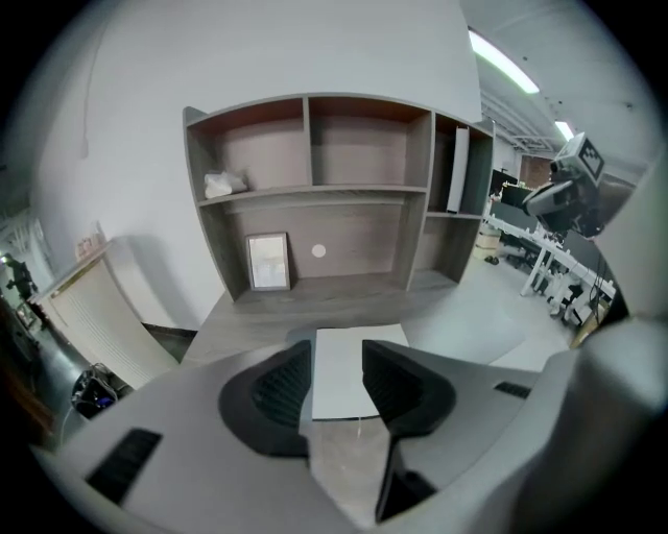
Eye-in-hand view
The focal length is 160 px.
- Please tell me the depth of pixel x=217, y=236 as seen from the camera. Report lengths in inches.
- Approximately 16.1 inches.
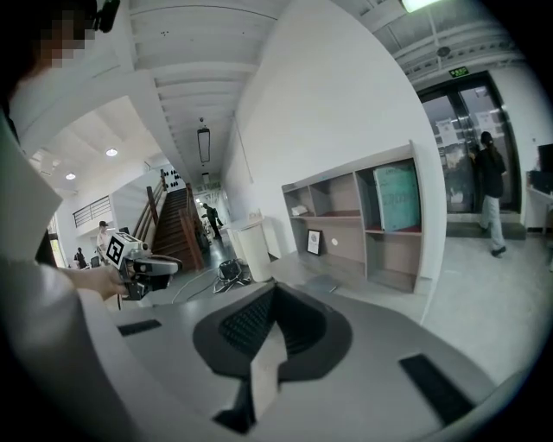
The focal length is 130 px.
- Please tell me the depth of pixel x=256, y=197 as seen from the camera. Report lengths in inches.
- Approximately 77.4 inches.
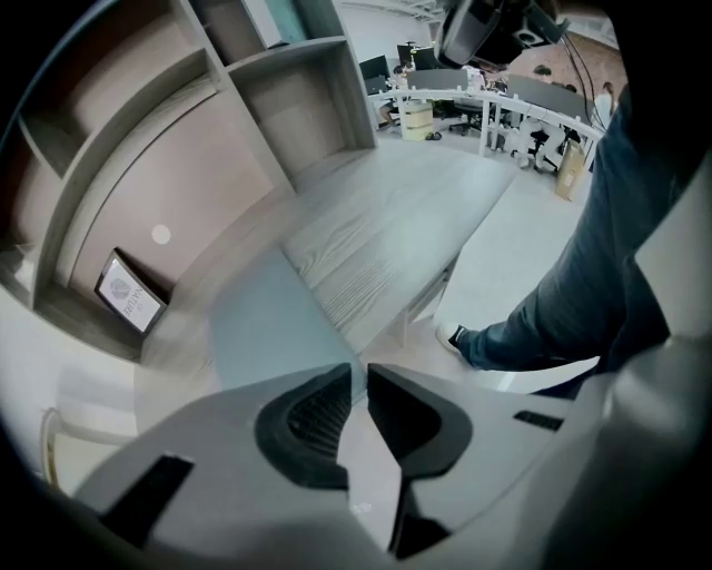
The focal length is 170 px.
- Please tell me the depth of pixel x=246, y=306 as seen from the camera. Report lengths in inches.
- Approximately 7.5 inches.
